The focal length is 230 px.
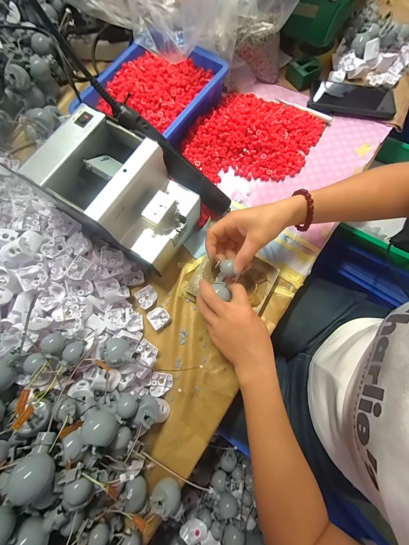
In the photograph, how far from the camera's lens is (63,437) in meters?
0.254

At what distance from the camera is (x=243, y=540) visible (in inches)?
15.90

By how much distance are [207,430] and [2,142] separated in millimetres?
648

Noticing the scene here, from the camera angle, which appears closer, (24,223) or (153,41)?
(24,223)

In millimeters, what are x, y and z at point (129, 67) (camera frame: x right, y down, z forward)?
(-139, -381, 424)

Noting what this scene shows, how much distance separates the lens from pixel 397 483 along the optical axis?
0.180 meters

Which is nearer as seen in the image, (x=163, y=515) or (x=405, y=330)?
(x=405, y=330)

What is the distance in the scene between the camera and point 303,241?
1.309 ft

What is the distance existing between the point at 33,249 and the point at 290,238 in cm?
39.3

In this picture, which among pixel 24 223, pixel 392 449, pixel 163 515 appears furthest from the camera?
pixel 24 223

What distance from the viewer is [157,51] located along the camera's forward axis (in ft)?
1.457

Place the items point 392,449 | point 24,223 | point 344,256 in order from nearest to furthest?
1. point 392,449
2. point 24,223
3. point 344,256

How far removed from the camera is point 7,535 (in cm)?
21.0

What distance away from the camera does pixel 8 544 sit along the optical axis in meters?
0.212

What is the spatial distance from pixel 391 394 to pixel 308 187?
0.351 metres

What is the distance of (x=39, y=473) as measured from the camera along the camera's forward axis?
0.731ft

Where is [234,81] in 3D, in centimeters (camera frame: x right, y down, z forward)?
(6.3, -39.7, 47.6)

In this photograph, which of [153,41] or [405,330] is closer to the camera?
[405,330]

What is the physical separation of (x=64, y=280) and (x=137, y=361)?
0.152m

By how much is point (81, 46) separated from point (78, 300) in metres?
0.576

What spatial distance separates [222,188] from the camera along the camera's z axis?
1.401 ft

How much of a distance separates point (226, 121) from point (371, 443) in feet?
1.631

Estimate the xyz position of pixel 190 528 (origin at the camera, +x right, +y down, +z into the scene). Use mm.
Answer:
(-25, 468, 417)
